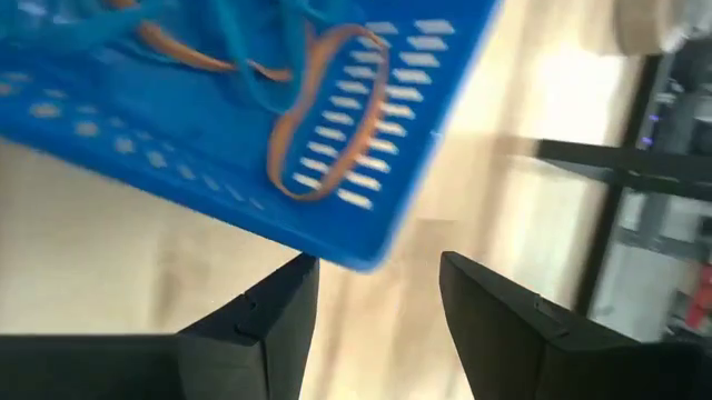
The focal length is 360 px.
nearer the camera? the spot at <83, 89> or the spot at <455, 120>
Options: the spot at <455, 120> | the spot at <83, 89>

the spot at <83, 89>

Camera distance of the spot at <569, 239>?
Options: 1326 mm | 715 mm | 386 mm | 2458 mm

386 mm

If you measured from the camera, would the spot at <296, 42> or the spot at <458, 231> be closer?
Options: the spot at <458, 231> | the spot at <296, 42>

the spot at <296, 42>

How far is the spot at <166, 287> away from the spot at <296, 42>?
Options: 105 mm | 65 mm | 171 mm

105 mm

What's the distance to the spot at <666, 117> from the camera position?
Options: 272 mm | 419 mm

419 mm

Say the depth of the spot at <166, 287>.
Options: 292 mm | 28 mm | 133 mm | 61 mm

133 mm

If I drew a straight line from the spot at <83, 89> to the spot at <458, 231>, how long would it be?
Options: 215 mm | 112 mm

215 mm

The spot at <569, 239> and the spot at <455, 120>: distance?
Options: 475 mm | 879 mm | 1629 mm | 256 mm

256 mm

